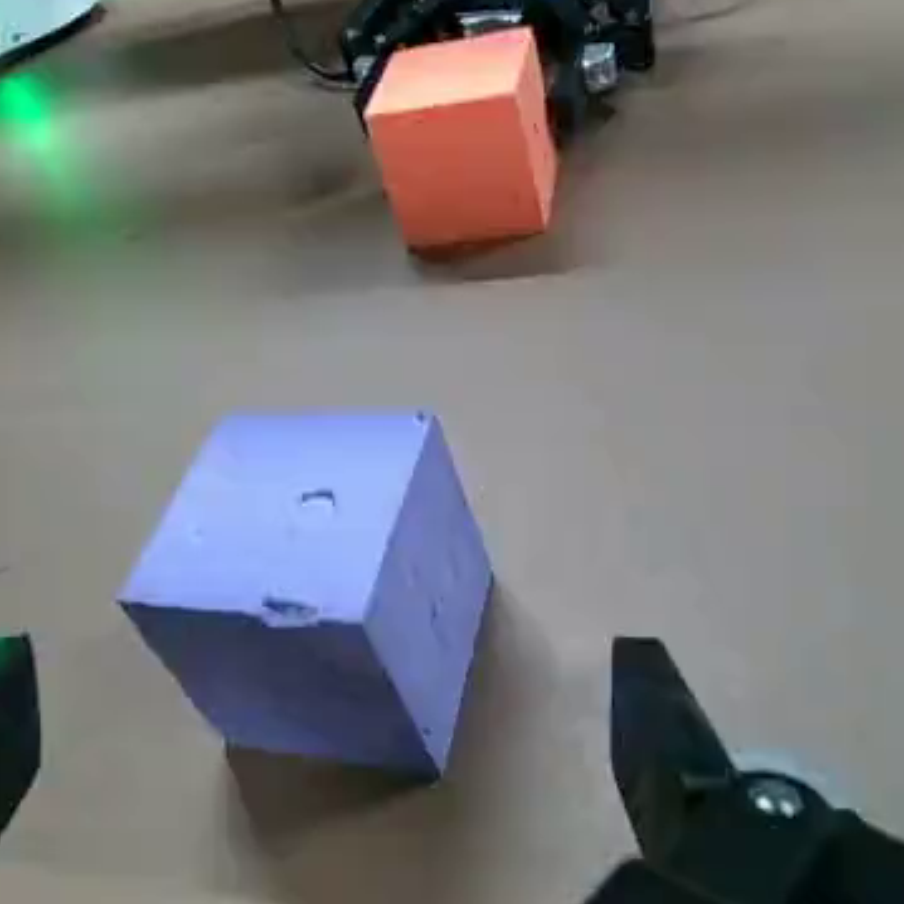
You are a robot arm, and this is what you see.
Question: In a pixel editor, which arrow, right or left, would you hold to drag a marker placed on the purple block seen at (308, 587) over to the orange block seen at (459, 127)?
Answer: right

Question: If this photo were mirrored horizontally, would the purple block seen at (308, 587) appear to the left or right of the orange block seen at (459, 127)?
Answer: right

